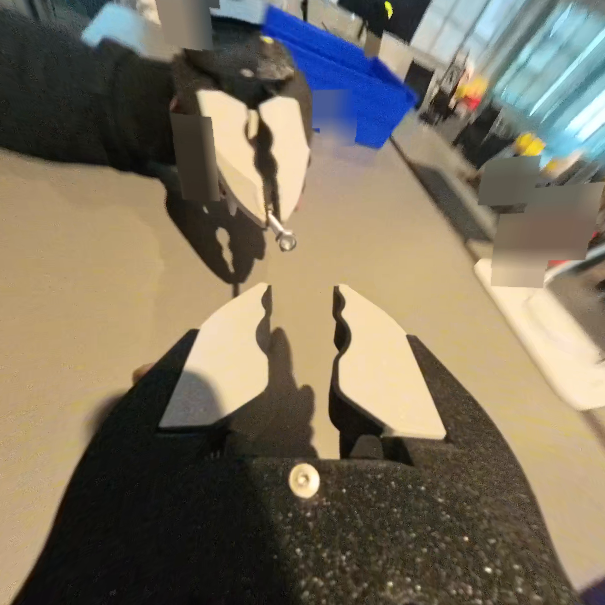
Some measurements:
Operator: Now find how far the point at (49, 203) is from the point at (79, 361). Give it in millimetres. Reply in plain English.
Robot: The distance separating the point at (79, 361) and the point at (49, 203) is roughly 150 mm.
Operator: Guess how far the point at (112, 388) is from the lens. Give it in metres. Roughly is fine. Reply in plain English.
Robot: In camera coordinates, the point at (112, 388) has a depth of 0.16 m.
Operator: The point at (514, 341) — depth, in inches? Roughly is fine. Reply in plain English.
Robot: The camera is separated from the point at (514, 341) by 13 in.
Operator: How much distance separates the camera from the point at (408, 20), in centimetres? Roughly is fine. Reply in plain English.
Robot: The z-distance from the camera to the point at (408, 20) is 391 cm.
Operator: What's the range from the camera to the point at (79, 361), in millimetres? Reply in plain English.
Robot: From the viewpoint of this photo, the point at (79, 361) is 160 mm away.
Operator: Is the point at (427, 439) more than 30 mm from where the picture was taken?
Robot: yes
